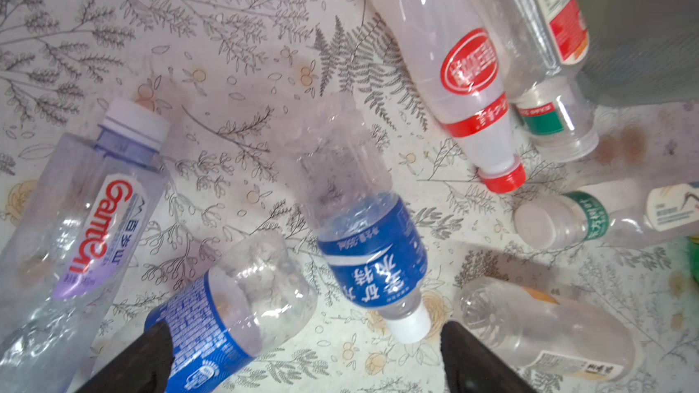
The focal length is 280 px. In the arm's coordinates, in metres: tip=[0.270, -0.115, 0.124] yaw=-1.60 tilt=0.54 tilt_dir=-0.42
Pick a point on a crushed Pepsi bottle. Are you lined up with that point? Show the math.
Crushed Pepsi bottle: at (224, 317)
Spot straight below the gripper: (280, 279)
Error right in the image ≈ -0.030 m
Error up in the image ≈ -0.015 m
Image right, in the arm's axes = (cos(yaw), sin(yaw)) = (cos(-1.60), sin(-1.60)) = (-0.029, -1.000)
Image up, in the arm's axes = (-sin(yaw), cos(yaw)) = (1.000, -0.029)
Move = error right × image right + error up × image up = -0.030 × (-0.029, -1.000) + (-0.015) × (1.000, -0.029) = (-0.014, 0.030) m
Target = tip + move = (0.270, -0.115) + (-0.014, 0.030) = (0.256, -0.085) m
Distance to move = √((-0.014)² + 0.030²) = 0.033 m
Lined up (within 0.02 m)? 0.033 ≥ 0.02, so no
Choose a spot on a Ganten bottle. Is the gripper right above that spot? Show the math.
Ganten bottle: at (88, 227)
Spot straight below the gripper: (280, 279)
Error right in the image ≈ -0.096 m
Error up in the image ≈ 0.030 m
Image right, in the arm's axes = (cos(yaw), sin(yaw)) = (cos(-1.60), sin(-1.60)) = (-0.029, -1.000)
Image up, in the arm's axes = (-sin(yaw), cos(yaw)) = (1.000, -0.029)
Move = error right × image right + error up × image up = -0.096 × (-0.029, -1.000) + 0.030 × (1.000, -0.029) = (0.033, 0.095) m
Target = tip + move = (0.270, -0.115) + (0.033, 0.095) = (0.303, -0.020) m
Distance to move = √(0.033² + 0.095²) = 0.101 m
Lined up (within 0.02 m)? 0.101 ≥ 0.02, so no
